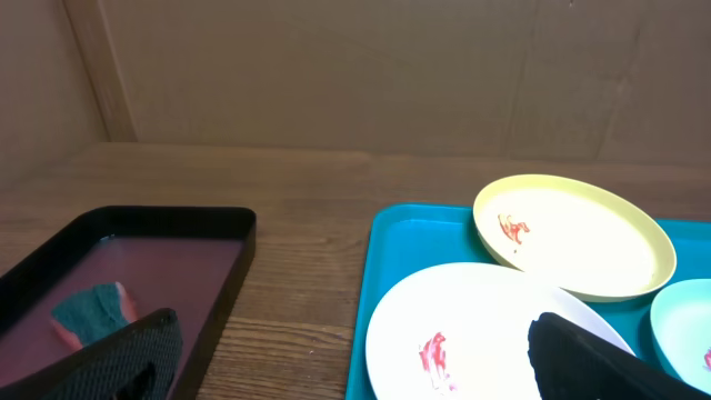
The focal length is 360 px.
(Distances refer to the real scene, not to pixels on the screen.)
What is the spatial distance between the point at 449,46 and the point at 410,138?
0.154 meters

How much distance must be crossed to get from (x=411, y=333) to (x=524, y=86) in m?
0.443

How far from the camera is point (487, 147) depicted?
603 millimetres

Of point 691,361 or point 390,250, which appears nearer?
point 691,361

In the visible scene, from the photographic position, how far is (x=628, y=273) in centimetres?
33.6

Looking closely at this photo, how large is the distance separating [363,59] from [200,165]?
309 mm

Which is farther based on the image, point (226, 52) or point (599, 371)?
point (226, 52)

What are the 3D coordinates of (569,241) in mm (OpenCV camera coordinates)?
(228, 43, 384)

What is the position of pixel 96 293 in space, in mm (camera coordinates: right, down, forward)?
(-206, 73, 282)

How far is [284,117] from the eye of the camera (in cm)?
62.4

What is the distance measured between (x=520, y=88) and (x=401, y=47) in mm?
194

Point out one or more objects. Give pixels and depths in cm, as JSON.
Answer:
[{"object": "sponge", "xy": [82, 315], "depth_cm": 26.8}, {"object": "pale blue plate", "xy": [683, 322], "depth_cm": 28.9}, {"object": "white plate", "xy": [478, 311], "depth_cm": 30.8}]

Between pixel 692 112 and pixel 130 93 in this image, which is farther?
pixel 130 93

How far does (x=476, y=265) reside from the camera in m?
0.328

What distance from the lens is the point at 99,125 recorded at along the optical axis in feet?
2.214

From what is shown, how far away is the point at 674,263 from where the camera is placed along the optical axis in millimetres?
325

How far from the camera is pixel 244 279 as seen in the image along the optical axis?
350 mm

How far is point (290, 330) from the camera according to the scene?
0.976ft
